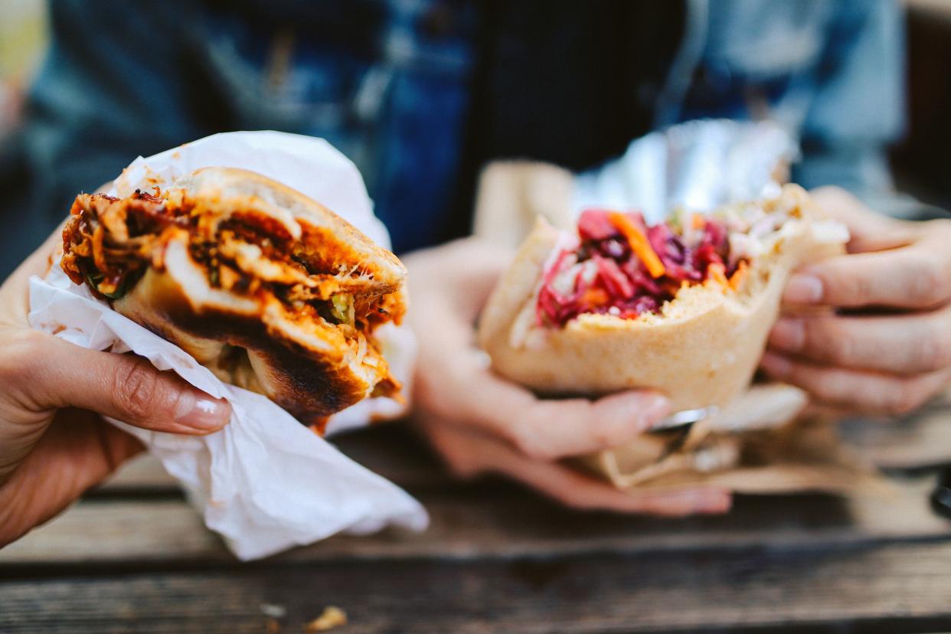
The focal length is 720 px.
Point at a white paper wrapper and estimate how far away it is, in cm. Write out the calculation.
Pixel: (262, 436)
Endpoints: (189, 144), (299, 543)
Span in pixels = sqrt((299 - 189)^2 + (543 - 144)^2) = 414 px
Real span ≈ 14.0 cm
Depth = focal length * real span / span in pixels = 720 * 14.0 / 414 = 24.3 cm
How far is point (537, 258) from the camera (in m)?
0.262
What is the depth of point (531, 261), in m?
0.263
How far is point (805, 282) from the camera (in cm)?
26.9
